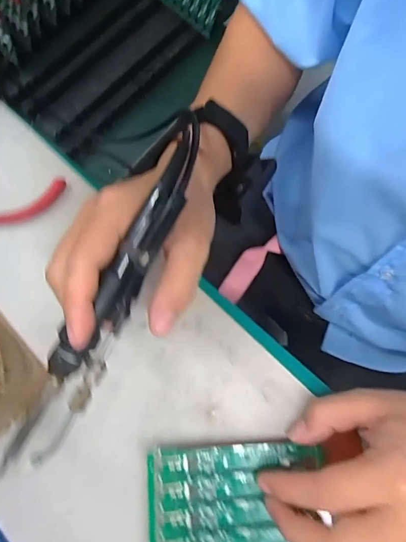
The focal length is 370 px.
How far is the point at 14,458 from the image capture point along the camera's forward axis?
210 mm

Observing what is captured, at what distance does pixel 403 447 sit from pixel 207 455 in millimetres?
120

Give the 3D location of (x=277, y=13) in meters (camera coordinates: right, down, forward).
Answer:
(0.059, -0.204, 0.282)

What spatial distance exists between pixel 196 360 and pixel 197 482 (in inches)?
3.08

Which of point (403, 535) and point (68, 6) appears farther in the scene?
point (68, 6)

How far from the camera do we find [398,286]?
34.6 cm

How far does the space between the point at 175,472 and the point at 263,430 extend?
0.07 metres

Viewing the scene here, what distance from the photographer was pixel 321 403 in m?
0.27

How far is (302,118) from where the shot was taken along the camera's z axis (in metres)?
0.43

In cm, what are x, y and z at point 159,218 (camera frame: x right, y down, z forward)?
(-2.6, -3.1, 21.2)

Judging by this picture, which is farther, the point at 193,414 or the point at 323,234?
the point at 323,234

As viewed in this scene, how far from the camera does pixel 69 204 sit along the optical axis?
0.29 metres

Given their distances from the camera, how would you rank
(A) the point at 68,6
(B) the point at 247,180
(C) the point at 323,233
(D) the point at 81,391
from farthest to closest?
(A) the point at 68,6, (C) the point at 323,233, (B) the point at 247,180, (D) the point at 81,391

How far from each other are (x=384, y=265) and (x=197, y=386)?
19.9 centimetres

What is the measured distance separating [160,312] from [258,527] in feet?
0.53

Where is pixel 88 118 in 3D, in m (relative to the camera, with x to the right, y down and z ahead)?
(-0.180, -0.239, 0.547)

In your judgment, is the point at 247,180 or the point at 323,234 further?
the point at 323,234

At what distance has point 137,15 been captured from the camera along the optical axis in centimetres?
58.7

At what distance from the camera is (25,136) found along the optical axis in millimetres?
294

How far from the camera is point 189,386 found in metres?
0.28

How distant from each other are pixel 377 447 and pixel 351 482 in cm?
2.6

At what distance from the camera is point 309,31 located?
0.922ft

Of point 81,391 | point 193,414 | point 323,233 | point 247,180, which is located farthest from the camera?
point 323,233
